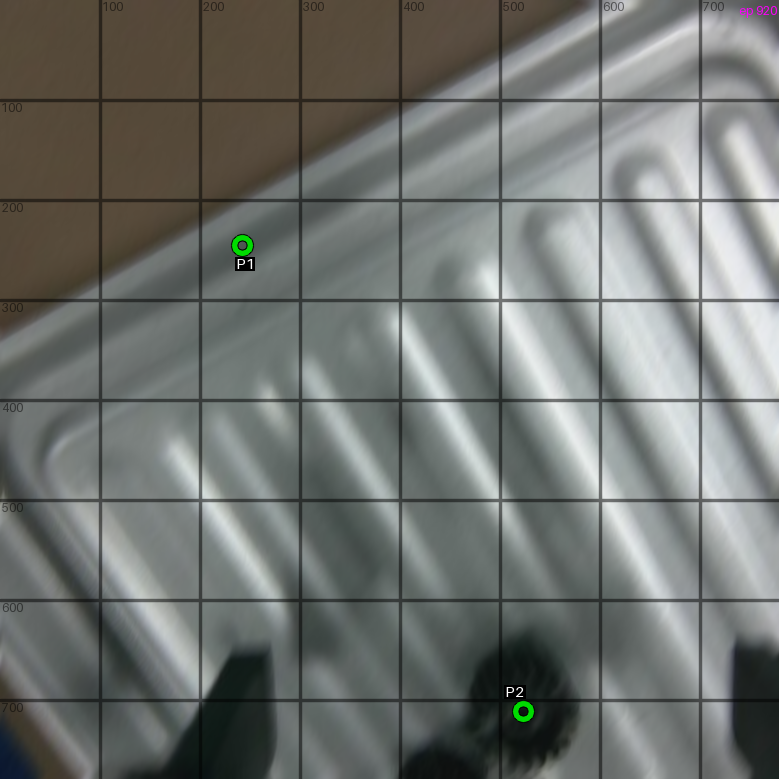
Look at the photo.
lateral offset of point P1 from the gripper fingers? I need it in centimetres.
left 4.9 cm
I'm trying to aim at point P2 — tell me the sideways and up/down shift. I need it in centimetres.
right 0.6 cm, down 0.9 cm
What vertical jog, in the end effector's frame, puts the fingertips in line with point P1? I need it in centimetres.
up 8.7 cm
